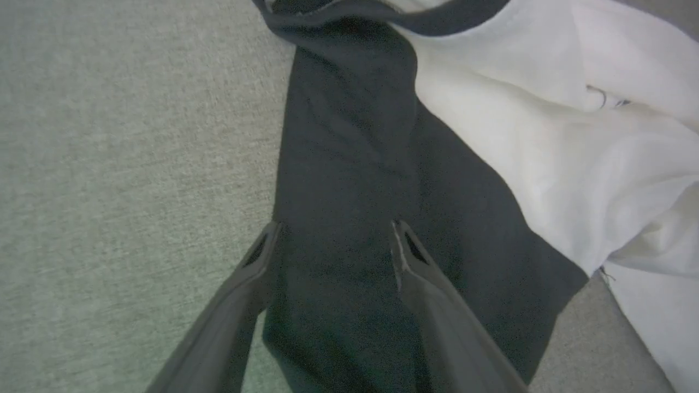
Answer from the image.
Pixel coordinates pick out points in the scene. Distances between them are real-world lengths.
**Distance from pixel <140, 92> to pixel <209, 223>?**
Roughly 0.078 metres.

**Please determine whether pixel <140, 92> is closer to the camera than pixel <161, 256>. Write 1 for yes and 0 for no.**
0

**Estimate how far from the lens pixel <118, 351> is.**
Roughly 0.099 metres.

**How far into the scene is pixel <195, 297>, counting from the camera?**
Roughly 0.107 metres.

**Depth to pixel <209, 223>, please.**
Roughly 0.115 metres.

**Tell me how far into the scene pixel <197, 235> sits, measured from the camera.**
Roughly 0.113 metres.

